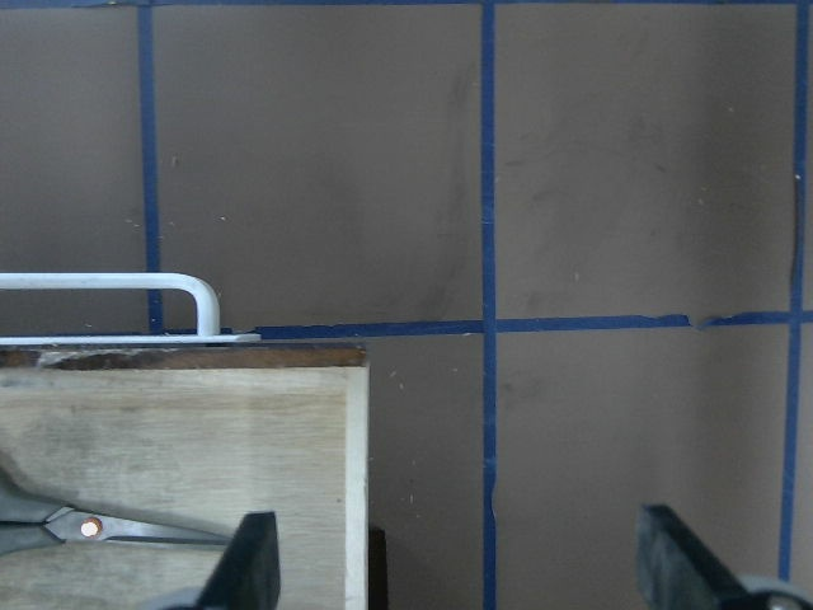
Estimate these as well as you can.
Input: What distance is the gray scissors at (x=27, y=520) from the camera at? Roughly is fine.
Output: 309 mm
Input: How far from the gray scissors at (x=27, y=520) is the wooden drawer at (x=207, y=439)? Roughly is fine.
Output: 102 mm
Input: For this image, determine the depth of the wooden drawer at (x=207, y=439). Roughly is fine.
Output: 318 mm
